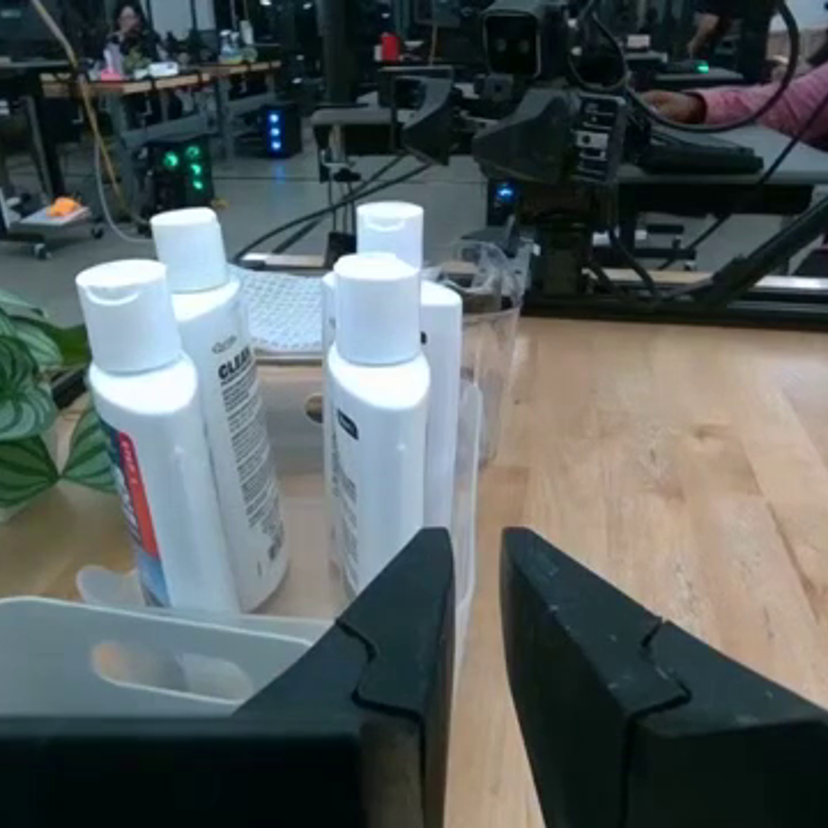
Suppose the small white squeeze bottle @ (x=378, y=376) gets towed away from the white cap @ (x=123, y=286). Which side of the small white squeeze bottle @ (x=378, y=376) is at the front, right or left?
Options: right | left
right
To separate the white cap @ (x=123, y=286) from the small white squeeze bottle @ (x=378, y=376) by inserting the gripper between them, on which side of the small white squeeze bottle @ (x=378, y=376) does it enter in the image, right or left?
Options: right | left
left
